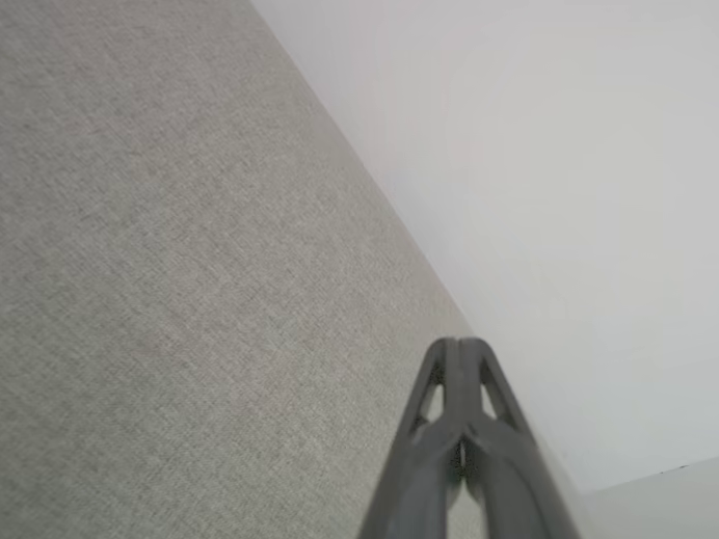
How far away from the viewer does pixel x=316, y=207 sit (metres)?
0.341 metres
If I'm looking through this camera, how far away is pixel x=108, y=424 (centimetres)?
18.3 centimetres
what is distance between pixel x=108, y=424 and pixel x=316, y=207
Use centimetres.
19.0 centimetres
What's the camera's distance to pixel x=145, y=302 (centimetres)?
21.2 centimetres
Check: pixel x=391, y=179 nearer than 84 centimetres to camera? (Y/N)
Y
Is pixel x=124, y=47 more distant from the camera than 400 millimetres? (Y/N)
N
